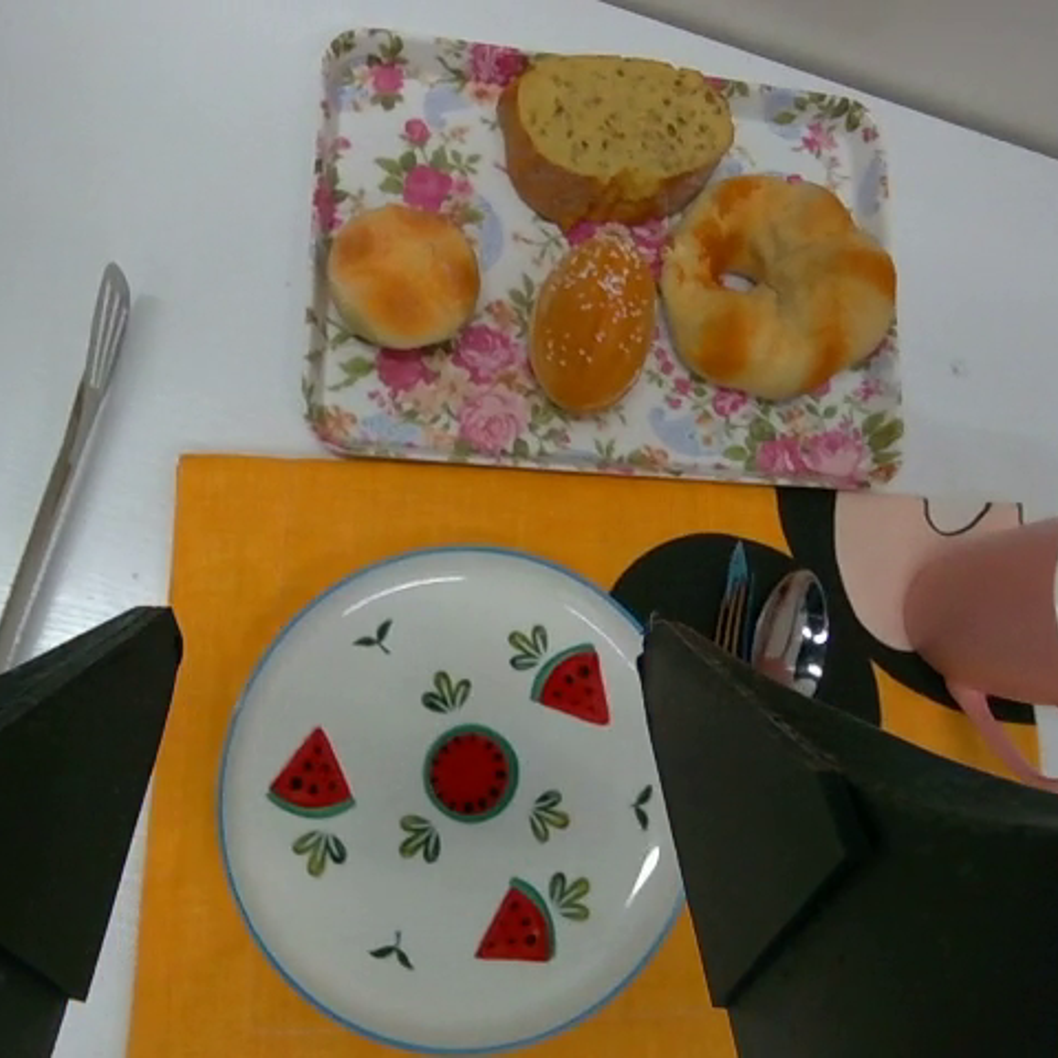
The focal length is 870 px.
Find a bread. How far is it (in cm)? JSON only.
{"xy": [611, 137], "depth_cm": 40.9}
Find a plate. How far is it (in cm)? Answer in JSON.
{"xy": [450, 858], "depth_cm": 36.3}
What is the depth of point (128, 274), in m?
0.39
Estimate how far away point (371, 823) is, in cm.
36.0
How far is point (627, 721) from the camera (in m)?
0.38
